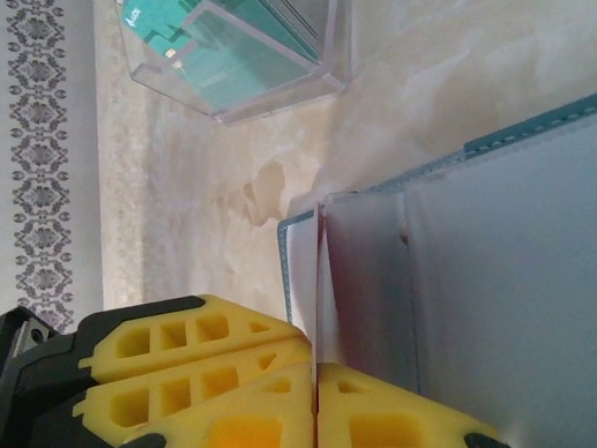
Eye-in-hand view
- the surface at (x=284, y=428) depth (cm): 7
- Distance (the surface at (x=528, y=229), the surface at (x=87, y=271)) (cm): 71
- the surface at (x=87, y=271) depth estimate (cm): 69
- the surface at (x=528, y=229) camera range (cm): 8
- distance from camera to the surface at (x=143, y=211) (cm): 40
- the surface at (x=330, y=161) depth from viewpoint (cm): 15
